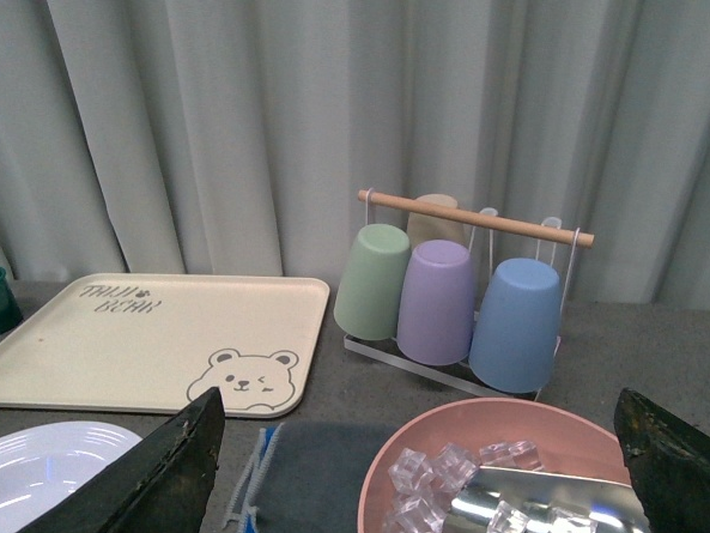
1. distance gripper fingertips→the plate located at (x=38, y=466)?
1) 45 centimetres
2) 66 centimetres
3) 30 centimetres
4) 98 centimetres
1
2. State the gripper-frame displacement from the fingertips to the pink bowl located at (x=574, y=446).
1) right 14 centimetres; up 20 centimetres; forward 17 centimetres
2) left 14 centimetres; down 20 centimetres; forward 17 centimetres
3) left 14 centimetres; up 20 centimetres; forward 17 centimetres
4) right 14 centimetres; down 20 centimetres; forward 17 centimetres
4
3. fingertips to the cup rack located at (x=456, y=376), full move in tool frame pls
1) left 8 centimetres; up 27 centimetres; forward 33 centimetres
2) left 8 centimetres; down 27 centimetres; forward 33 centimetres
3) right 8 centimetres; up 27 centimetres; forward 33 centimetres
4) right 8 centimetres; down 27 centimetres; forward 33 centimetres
4
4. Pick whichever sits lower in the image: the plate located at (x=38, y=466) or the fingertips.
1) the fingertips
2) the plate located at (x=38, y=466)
2
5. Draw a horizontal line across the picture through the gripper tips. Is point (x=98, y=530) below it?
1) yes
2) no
1
